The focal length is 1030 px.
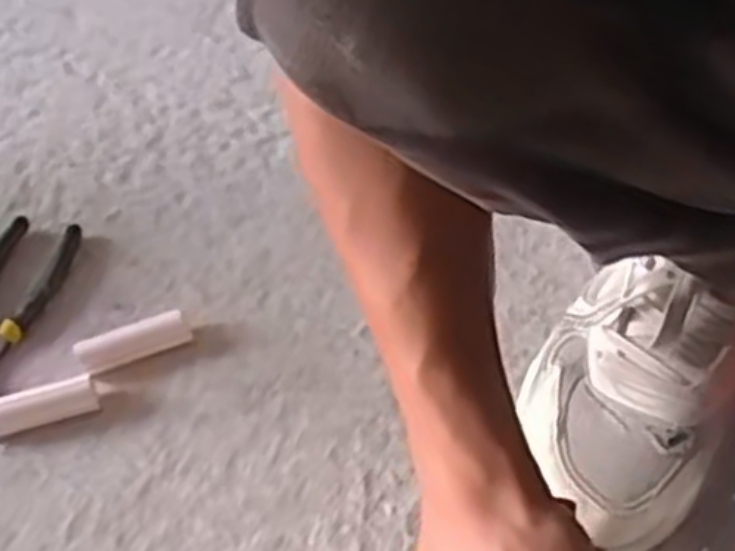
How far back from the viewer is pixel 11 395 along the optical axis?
0.60 metres

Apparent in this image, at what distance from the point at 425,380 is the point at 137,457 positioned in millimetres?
241

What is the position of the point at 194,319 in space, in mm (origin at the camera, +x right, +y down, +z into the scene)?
(-103, 27, 641)

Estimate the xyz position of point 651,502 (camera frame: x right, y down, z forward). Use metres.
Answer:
(0.140, 0.113, 0.494)

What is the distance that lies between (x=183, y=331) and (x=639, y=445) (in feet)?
0.93

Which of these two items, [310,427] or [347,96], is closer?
[347,96]

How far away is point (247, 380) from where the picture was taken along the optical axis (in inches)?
24.18

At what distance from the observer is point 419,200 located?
0.41 metres

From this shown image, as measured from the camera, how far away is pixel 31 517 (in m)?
0.57

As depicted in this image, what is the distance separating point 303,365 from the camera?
2.026ft

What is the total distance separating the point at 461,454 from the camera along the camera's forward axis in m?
0.40

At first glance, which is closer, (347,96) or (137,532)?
(347,96)

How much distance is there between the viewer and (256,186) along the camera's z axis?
717 mm

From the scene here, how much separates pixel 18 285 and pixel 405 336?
1.101ft

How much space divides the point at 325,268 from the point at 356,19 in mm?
467

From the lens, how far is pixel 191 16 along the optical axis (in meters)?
0.85

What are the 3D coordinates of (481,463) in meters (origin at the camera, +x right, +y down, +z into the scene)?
(0.045, 0.073, 0.399)

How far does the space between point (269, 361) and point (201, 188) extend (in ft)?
0.52

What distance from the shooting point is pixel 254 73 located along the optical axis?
2.578 feet

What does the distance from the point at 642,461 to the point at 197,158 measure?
0.39 meters
